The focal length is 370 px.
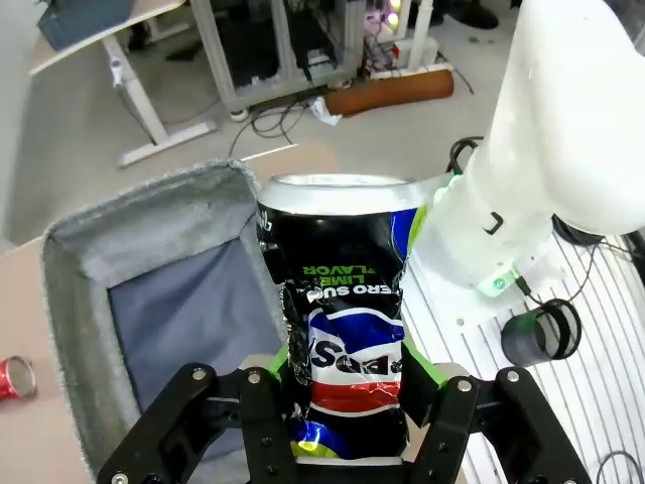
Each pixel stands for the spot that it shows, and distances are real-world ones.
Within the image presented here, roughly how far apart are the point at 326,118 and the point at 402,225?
1485 millimetres

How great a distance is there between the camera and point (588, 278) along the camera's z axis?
16.47 inches

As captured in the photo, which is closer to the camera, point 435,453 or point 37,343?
point 435,453

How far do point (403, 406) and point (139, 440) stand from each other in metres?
0.088

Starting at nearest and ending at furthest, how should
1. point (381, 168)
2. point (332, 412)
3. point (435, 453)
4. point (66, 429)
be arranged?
point (435, 453) → point (332, 412) → point (66, 429) → point (381, 168)

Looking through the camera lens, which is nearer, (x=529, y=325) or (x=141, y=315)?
(x=529, y=325)

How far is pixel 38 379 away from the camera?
30.8cm

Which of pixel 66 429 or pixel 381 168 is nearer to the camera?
pixel 66 429

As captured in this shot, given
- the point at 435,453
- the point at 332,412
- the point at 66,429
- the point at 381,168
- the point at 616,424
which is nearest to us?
the point at 435,453

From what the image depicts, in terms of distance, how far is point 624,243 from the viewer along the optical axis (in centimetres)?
44.9

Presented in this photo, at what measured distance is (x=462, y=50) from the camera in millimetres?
1771

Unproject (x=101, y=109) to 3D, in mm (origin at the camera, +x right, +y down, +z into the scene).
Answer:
(-1079, -674, 1465)

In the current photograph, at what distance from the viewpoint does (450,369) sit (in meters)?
0.113

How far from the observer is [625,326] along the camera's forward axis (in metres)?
0.396

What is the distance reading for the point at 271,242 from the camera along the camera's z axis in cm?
11.0

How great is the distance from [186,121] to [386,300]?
5.139 ft

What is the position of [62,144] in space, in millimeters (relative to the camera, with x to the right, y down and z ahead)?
(-1238, -490, 1384)

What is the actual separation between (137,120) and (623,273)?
176.0cm

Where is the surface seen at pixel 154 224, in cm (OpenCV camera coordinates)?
(-17.8, -2.5, 35.9)

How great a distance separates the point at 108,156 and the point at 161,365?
136.5cm

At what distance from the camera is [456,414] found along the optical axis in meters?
0.087

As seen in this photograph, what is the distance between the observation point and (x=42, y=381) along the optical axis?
0.308 metres

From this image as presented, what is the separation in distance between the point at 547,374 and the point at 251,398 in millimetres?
417
